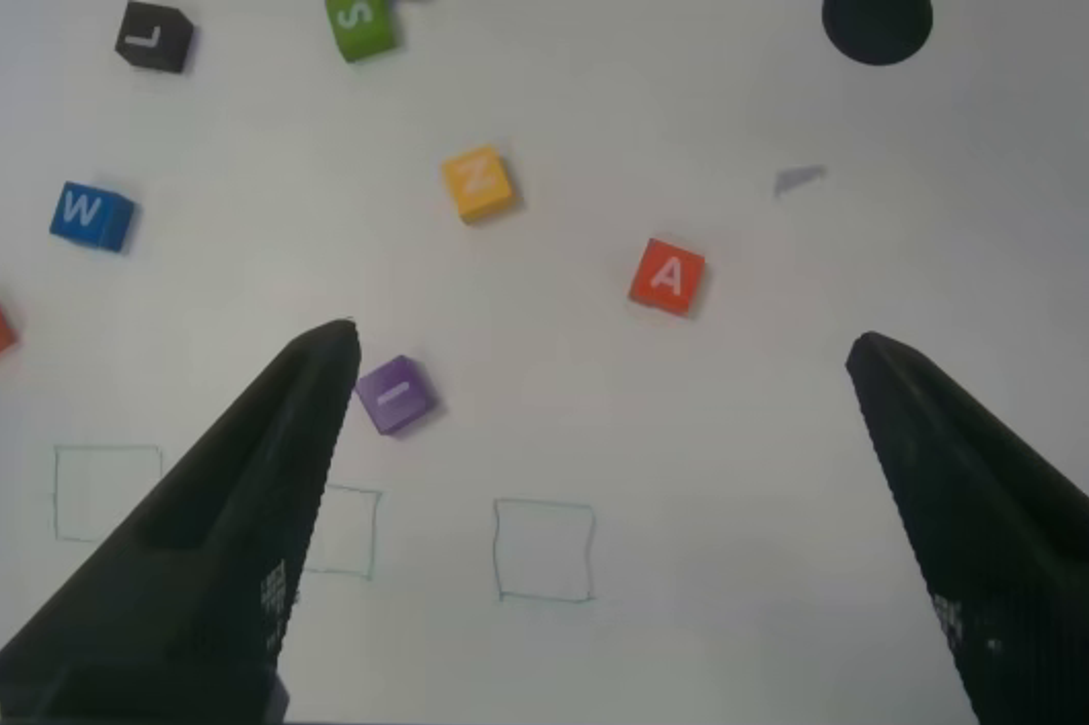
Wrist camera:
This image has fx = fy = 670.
Tell me the width of the orange-red block @ (668,278) in the real world. Tell me briefly.
0.031 meters, roughly.
Tell me the width of the yellow block @ (471,173) in the real world. Tell me briefly.
Probably around 0.028 meters.
Estimate the purple block @ (389,389)'s real width, not how big it looks in the image. Tell me briefly.
About 0.030 meters, judging by the image.
